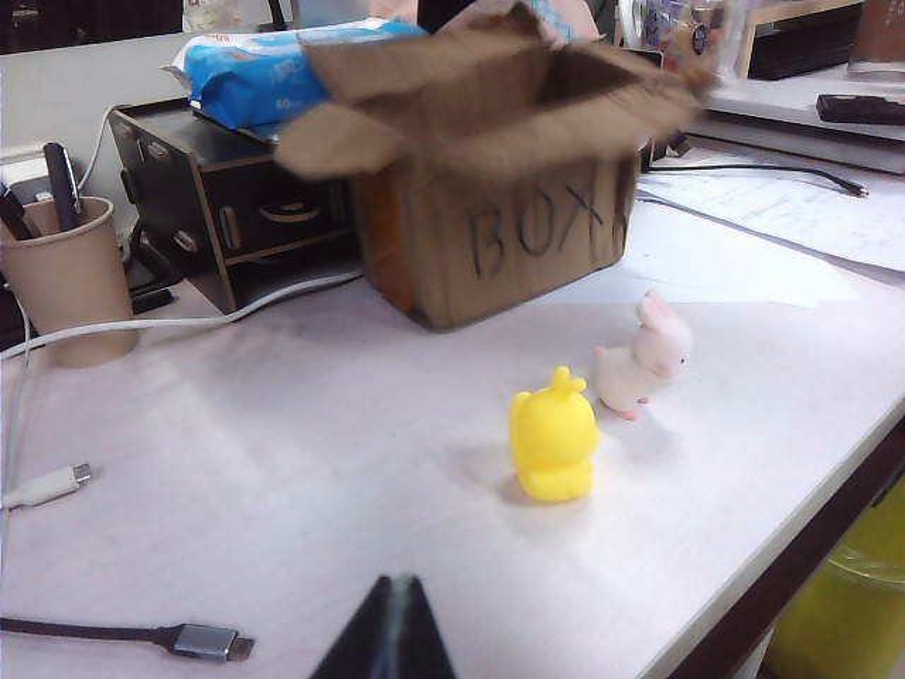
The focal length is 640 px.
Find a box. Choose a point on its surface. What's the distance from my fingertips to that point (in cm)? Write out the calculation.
Where the fingertips would meet: at (401, 598), depth ≈ 9.5 cm
Box: at (488, 140), depth ≈ 35.5 cm
Forward = object depth - fingertip depth = 35.5 - 9.5 = 26.0 cm
Right of the fingertips ≈ 2.3 cm
Down from the fingertips ≈ -14.9 cm
Distance = √(forward² + right² + down²) = √(26.0² + 2.3² + (-14.9)²) = 30.1 cm
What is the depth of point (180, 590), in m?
0.27
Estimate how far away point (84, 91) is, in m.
0.56
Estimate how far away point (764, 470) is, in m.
0.31
